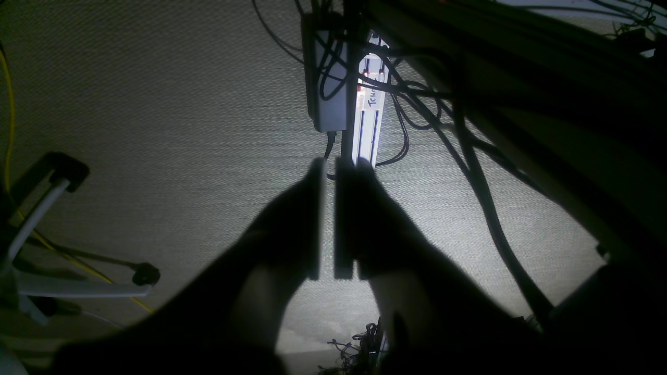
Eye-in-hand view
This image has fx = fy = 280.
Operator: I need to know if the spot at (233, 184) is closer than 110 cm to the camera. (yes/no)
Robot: yes
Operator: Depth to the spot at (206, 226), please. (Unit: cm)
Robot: about 86.7 cm
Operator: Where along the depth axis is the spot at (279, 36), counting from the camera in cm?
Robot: about 56.8 cm
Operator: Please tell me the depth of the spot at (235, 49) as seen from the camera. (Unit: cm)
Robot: about 57.1 cm
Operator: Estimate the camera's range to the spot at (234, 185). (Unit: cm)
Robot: about 78.1 cm
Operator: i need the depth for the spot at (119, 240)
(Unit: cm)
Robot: about 87.2 cm
